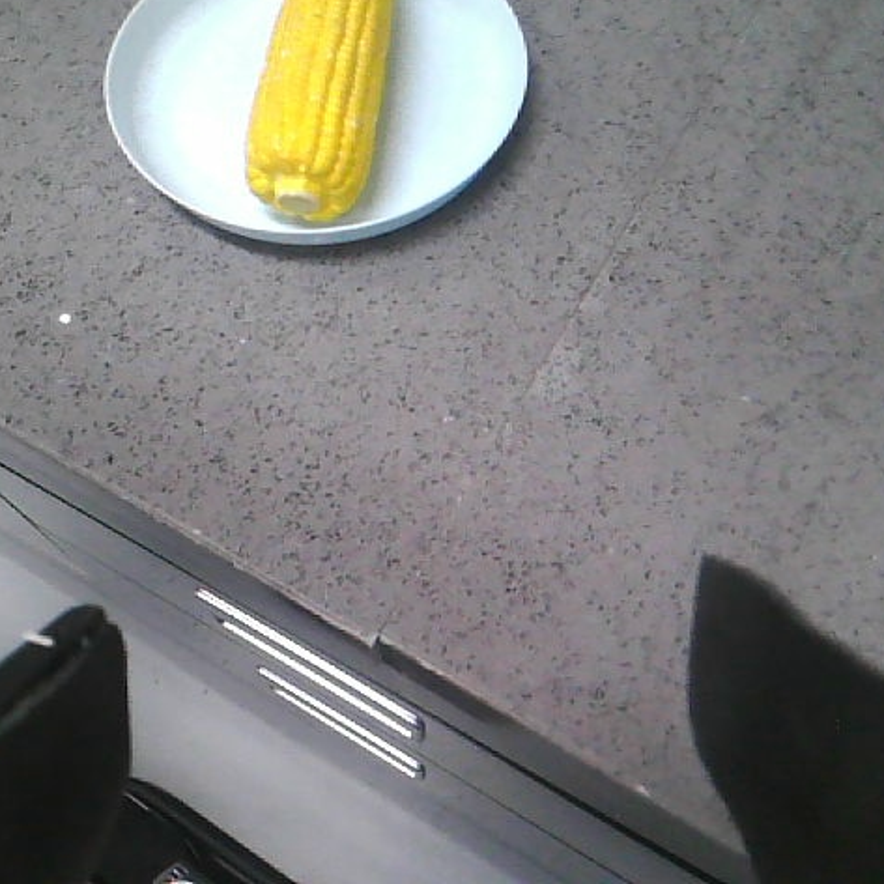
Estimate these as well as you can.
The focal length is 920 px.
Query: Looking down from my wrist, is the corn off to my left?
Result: Yes.
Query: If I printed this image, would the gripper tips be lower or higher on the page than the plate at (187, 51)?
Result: Lower.
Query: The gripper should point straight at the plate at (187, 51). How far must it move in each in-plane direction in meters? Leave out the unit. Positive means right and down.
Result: [-0.103, -0.078]
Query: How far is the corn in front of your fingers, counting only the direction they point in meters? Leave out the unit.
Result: 0.278
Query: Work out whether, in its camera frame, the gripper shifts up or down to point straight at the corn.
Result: up
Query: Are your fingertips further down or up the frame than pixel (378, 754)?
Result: Up.
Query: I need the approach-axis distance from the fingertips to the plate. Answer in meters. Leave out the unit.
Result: 0.364
